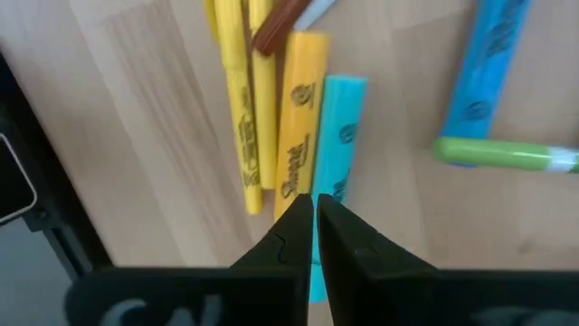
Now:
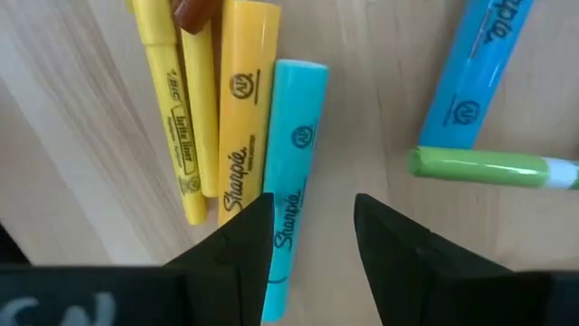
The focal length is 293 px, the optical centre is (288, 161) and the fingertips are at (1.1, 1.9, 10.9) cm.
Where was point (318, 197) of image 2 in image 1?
[358, 187]
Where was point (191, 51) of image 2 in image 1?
[259, 70]
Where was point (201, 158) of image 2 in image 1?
[262, 157]
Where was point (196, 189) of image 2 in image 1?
[257, 183]
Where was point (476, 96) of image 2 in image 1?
[485, 97]
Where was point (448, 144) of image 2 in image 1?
[465, 135]
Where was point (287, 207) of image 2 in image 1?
[334, 194]
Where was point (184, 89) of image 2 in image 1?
[251, 100]
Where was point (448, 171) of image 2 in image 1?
[466, 156]
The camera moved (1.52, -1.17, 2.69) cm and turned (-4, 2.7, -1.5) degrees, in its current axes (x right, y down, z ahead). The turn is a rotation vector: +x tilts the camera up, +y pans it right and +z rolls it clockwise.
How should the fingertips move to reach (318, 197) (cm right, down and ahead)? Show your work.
Same point in image 1: (358, 187)
Lens distortion: small
Corrected for the turn = (358, 187) rotated by (4, -2.7, 1.5) degrees = (343, 168)
Disparity in y = 168 - 197 = -29 px
Pixels from centre = 168 - 161 = 7 px
Depth = (focal length · move down - pixels from centre · move ahead) / disparity = (293 · (-1.17) - 7 · 2.69) / (-29) = (-342.81 - 18.83) / (-29) = -361.64 / (-29) = 12.5 cm
Right of the camera = (x - centre x) · depth / focal length = (318 - 288) · 12.5 / 293 = 1.3 cm
Down from the camera = (y - centre y) · depth / focal length = (197 - 161) · 12.5 / 293 = 1.5 cm
From the fingertips = (right, down, depth) - fingertips = (1.3, 1.5, 12.5) - (1.1, 1.9, 10.9) = (0.2, -0.4, 1.6) cm
Is that point where the fingertips would close? no
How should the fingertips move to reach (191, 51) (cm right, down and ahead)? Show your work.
Same point in image 1: (259, 70)
Lens distortion: small
Corrected for the turn = (259, 70) rotated by (4, -2.7, 1.5) degrees = (247, 45)
Disparity in x = 247 - 191 = 56 px
Pixels from centre = 247 - 288 = -41 px
Depth = (focal length · move right - pixels from centre · move ahead) / disparity = (293 · 1.52 - (-41) · 2.69) / 56 = (445.36 - (-110.29)) / 56 = 555.65 / 56 = 9.9 cm
Right of the camera = (x - centre x) · depth / focal length = (191 - 288) · 9.9 / 293 = -3.3 cm
Down from the camera = (y - centre y) · depth / focal length = (51 - 161) · 9.9 / 293 = -3.7 cm
From the fingertips = (right, down, depth) - fingertips = (-3.3, -3.7, 9.9) - (1.1, 1.9, 10.9) = (-4.4, -5.6, -1.0) cm
Is that point where the fingertips would close? no
